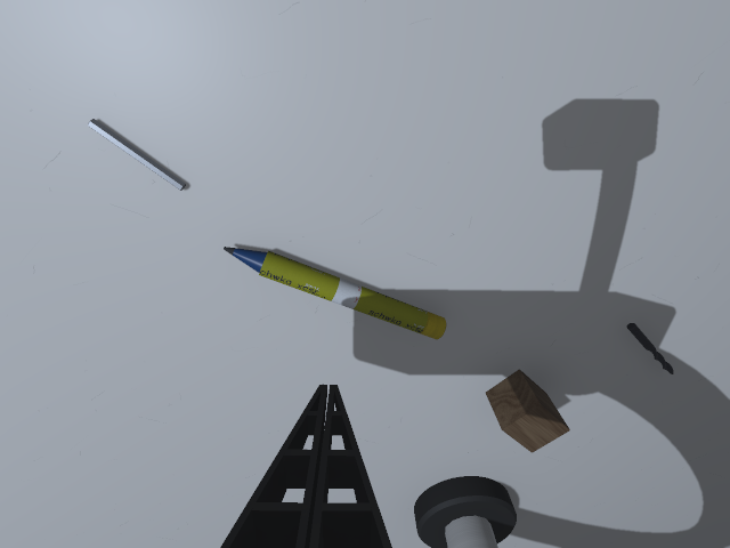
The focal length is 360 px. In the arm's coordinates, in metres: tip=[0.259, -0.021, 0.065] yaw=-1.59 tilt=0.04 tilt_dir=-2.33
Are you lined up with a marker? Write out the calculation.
Marker: at (341, 291)
Spot straight below the gripper: (334, 297)
Offset right in the image: about 0.004 m
Offset up in the image: about 0.004 m
Image right, in the arm's axes = (cos(yaw), sin(yaw)) = (cos(-1.59), sin(-1.59)) = (-0.019, -1.000)
Image up, in the arm's axes = (-sin(yaw), cos(yaw)) = (1.000, -0.019)
Move = offset right * image right + offset up * image up = 0.004 * (-0.019, -1.000) + 0.004 * (1.000, -0.019) = (0.004, -0.004) m
Target = tip + move = (0.259, -0.021) + (0.004, -0.004) = (0.263, -0.025) m
Distance to move = sqrt(0.004^2 + (-0.004)^2) = 0.006 m
Lined up (within 0.02 m)? 0.006 < 0.02, so yes
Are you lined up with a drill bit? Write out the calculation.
Drill bit: at (649, 346)
Spot straight below the gripper: (334, 297)
Offset right in the image: about 0.216 m
Offset up in the image: about -0.043 m
Image right, in the arm's axes = (cos(yaw), sin(yaw)) = (cos(-1.59), sin(-1.59)) = (-0.019, -1.000)
Image up, in the arm's axes = (-sin(yaw), cos(yaw)) = (1.000, -0.019)
Move = offset right * image right + offset up * image up = 0.216 * (-0.019, -1.000) + (-0.043) * (1.000, -0.019) = (-0.047, -0.215) m
Target = tip + move = (0.259, -0.021) + (-0.047, -0.215) = (0.212, -0.236) m
Distance to move = sqrt((-0.047)^2 + (-0.215)^2) = 0.220 m
Lined up (within 0.02 m)? 0.220 >= 0.02, so no
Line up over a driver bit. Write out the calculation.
Driver bit: at (136, 154)
Spot straight below the gripper: (334, 297)
Offset right in the image: about -0.097 m
Offset up in the image: about 0.075 m
Image right, in the arm's axes = (cos(yaw), sin(yaw)) = (cos(-1.59), sin(-1.59)) = (-0.019, -1.000)
Image up, in the arm's axes = (-sin(yaw), cos(yaw)) = (1.000, -0.019)
Move = offset right * image right + offset up * image up = -0.097 * (-0.019, -1.000) + 0.075 * (1.000, -0.019) = (0.077, 0.096) m
Target = tip + move = (0.259, -0.021) + (0.077, 0.096) = (0.336, 0.075) m
Distance to move = sqrt(0.077^2 + 0.096^2) = 0.123 m
Lined up already (within 0.02 m)? 0.123 >= 0.02, so no
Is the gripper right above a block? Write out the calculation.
Block: at (526, 411)
Spot straight below the gripper: (334, 297)
Offset right in the image: about 0.125 m
Offset up in the image: about -0.076 m
Image right, in the arm's axes = (cos(yaw), sin(yaw)) = (cos(-1.59), sin(-1.59)) = (-0.019, -1.000)
Image up, in the arm's axes = (-sin(yaw), cos(yaw)) = (1.000, -0.019)
Move = offset right * image right + offset up * image up = 0.125 * (-0.019, -1.000) + (-0.076) * (1.000, -0.019) = (-0.078, -0.124) m
Target = tip + move = (0.259, -0.021) + (-0.078, -0.124) = (0.181, -0.145) m
Distance to move = sqrt((-0.078)^2 + (-0.124)^2) = 0.146 m
Lined up (within 0.02 m)? 0.146 >= 0.02, so no
